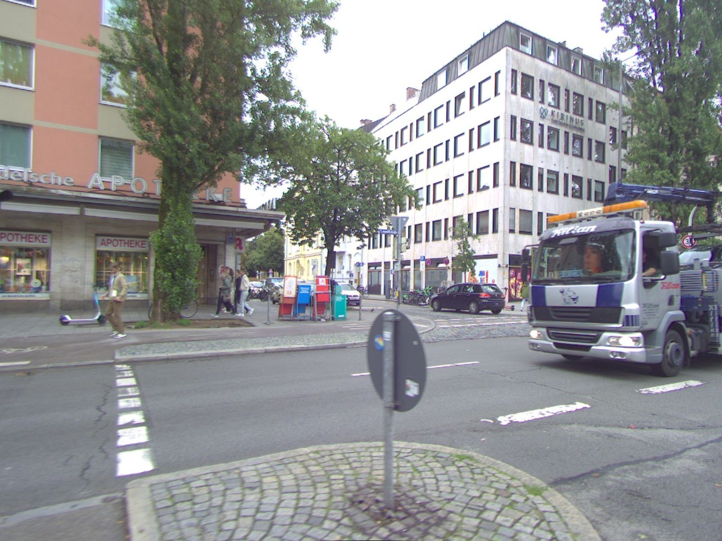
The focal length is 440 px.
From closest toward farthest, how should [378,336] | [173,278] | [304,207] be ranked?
[378,336], [173,278], [304,207]

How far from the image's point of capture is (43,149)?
16547mm

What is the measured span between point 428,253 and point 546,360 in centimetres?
3254

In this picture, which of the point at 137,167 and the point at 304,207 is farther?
the point at 304,207

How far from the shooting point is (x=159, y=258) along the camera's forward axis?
1346 centimetres

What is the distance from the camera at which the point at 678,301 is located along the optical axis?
7.56 metres

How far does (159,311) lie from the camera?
1352 centimetres

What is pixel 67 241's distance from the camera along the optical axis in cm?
1695

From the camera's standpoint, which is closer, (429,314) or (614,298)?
(614,298)

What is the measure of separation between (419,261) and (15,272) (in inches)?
1012

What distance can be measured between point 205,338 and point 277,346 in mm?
1940

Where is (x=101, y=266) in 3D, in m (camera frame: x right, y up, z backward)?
(-10.54, 0.15, -18.29)

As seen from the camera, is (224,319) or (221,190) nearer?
(224,319)

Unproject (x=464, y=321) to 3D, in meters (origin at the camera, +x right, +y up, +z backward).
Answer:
(3.73, -1.76, -15.99)

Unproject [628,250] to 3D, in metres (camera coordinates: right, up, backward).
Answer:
(5.32, 0.38, -8.72)

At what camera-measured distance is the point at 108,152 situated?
18075 mm

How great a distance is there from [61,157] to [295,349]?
43.5 ft

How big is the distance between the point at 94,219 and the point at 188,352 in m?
11.4

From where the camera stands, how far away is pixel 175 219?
13.4 meters

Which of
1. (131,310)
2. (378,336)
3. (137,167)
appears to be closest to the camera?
(378,336)

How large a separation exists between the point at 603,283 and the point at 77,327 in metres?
12.8

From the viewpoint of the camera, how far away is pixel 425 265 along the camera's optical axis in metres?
41.9

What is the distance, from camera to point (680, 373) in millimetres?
7275
